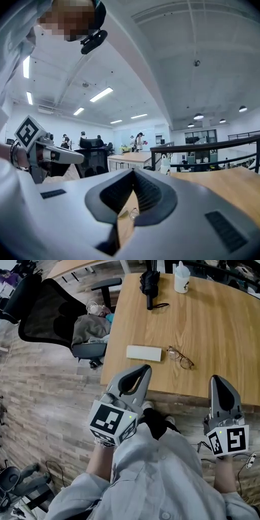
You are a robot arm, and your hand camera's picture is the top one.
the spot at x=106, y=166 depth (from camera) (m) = 1.062
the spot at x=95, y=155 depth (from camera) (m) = 1.006
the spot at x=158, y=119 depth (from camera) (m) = 5.676
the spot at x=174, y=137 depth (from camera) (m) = 6.159
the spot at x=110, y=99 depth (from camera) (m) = 4.341
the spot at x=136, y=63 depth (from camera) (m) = 0.872
